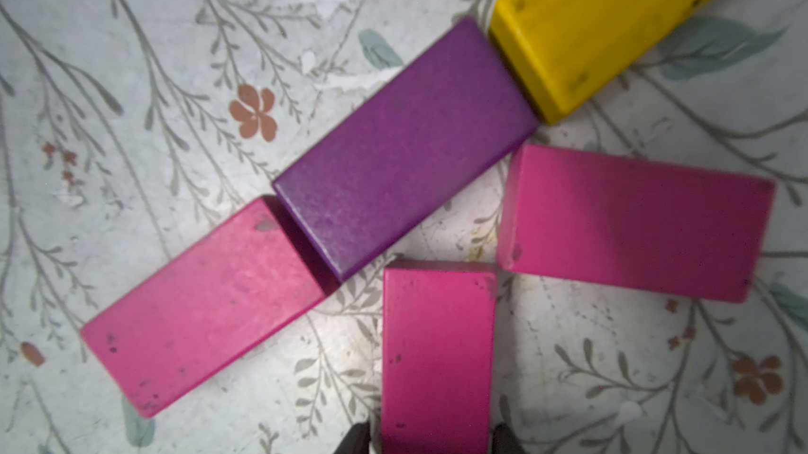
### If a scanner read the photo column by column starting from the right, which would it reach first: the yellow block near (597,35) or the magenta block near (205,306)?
the yellow block

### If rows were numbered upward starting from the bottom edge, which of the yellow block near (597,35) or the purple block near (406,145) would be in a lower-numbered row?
the purple block

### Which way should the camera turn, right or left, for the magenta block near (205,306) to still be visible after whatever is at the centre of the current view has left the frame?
left

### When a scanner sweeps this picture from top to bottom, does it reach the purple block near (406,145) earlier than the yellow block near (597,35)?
no

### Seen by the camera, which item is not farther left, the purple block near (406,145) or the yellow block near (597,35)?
the yellow block

